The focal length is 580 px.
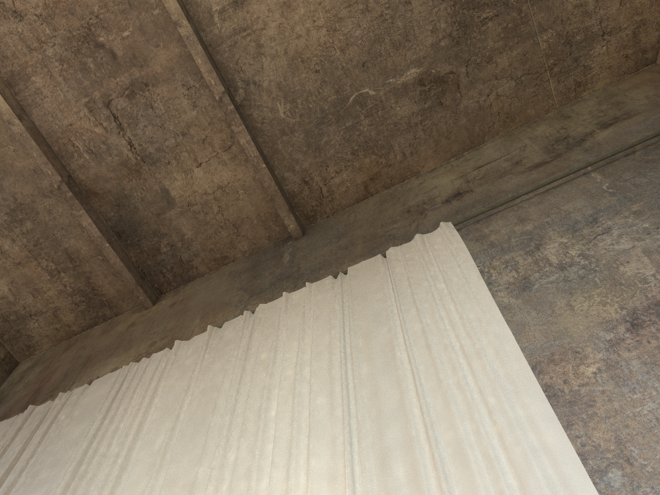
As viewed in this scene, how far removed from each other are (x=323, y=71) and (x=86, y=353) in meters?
6.41

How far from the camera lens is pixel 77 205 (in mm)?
10221

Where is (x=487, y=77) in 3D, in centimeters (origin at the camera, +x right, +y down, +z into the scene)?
(254, -269, 986)

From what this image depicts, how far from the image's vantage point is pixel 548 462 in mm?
3707

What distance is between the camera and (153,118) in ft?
33.0

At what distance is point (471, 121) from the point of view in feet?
33.2

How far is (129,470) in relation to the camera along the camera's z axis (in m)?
6.04

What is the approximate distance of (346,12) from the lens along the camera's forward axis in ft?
31.1

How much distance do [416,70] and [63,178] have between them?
242 inches

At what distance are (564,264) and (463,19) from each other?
5.12 metres

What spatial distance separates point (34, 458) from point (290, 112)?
6495 mm

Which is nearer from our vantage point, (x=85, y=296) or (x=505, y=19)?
(x=505, y=19)

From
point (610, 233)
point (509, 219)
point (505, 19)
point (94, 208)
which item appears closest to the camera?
point (610, 233)

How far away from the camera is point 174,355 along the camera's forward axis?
8018 millimetres

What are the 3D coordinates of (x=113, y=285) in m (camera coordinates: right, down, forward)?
(-4.18, 0.73, 11.22)

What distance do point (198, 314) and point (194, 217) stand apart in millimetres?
2033

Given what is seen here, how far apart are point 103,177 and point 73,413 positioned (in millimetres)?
4352

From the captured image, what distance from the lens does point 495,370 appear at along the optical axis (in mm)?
4735

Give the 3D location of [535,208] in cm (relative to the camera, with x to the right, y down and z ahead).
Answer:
(253, -47, 732)

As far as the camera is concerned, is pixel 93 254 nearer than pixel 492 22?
No

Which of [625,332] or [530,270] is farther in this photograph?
[530,270]

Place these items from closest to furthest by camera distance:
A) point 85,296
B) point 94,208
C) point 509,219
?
point 509,219
point 94,208
point 85,296

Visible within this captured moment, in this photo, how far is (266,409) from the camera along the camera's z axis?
5.74m
